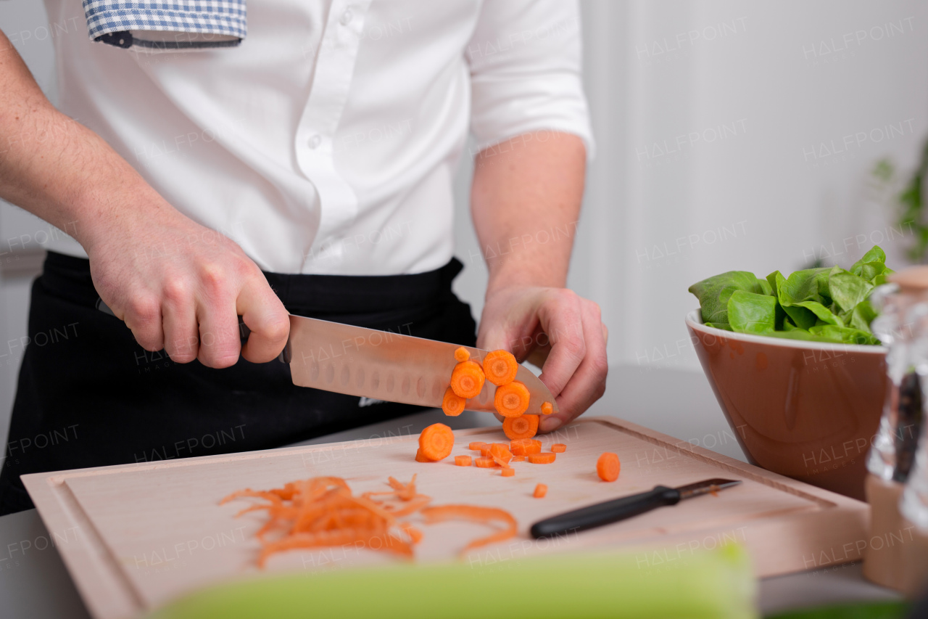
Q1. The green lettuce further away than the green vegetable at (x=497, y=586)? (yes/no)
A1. yes

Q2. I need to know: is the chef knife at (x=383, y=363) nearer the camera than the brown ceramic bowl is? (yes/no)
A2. no

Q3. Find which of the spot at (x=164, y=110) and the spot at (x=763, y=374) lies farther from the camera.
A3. the spot at (x=164, y=110)

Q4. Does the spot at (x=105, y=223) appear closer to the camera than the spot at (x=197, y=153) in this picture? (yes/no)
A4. yes

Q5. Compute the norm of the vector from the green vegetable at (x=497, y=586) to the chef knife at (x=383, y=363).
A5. 0.392 m

